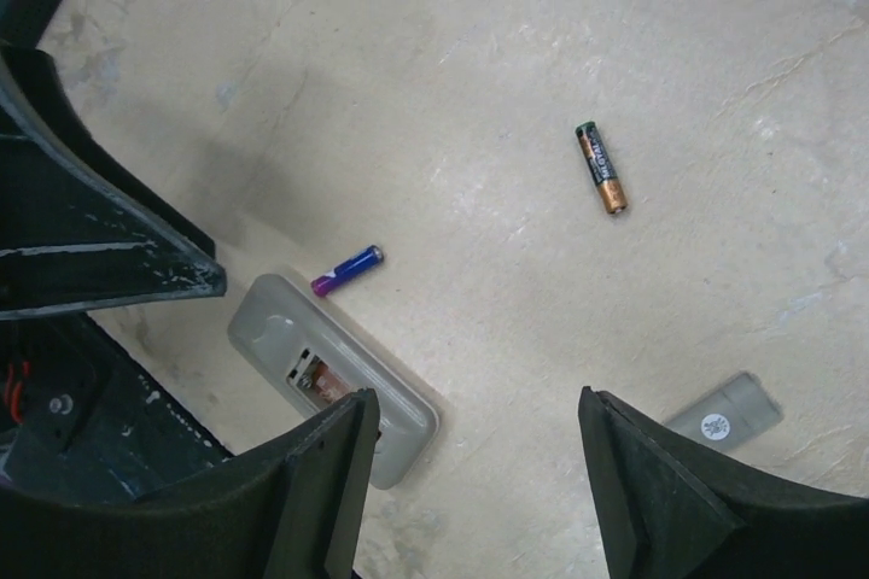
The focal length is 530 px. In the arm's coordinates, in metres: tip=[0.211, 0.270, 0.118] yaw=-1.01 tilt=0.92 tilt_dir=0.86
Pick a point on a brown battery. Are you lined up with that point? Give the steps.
Brown battery: at (601, 169)
Going straight down, the gripper lands at: (560, 364)
Error right in the image ≈ 0.021 m
Error up in the image ≈ 0.087 m
Image right, in the arm's axes = (cos(yaw), sin(yaw)) = (cos(-1.01), sin(-1.01)) = (0.532, -0.847)
Image up, in the arm's axes = (-sin(yaw), cos(yaw)) = (0.847, 0.532)
Move = error right × image right + error up × image up = 0.021 × (0.532, -0.847) + 0.087 × (0.847, 0.532) = (0.085, 0.028) m
New position = tip + move = (0.211, 0.270) + (0.085, 0.028) = (0.296, 0.298) m
Distance to move = √(0.085² + 0.028²) = 0.089 m
Lined up (within 0.02 m)? 0.089 ≥ 0.02, so no
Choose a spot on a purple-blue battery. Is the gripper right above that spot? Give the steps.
Purple-blue battery: at (367, 259)
Going straight down, the gripper lands at: (560, 364)
Error right in the image ≈ -0.100 m
Error up in the image ≈ 0.052 m
Image right, in the arm's axes = (cos(yaw), sin(yaw)) = (cos(-1.01), sin(-1.01)) = (0.532, -0.847)
Image up, in the arm's axes = (-sin(yaw), cos(yaw)) = (0.847, 0.532)
Move = error right × image right + error up × image up = -0.100 × (0.532, -0.847) + 0.052 × (0.847, 0.532) = (-0.009, 0.112) m
New position = tip + move = (0.211, 0.270) + (-0.009, 0.112) = (0.202, 0.382) m
Distance to move = √((-0.009)² + 0.112²) = 0.112 m
Lined up (within 0.02 m)? 0.112 ≥ 0.02, so no
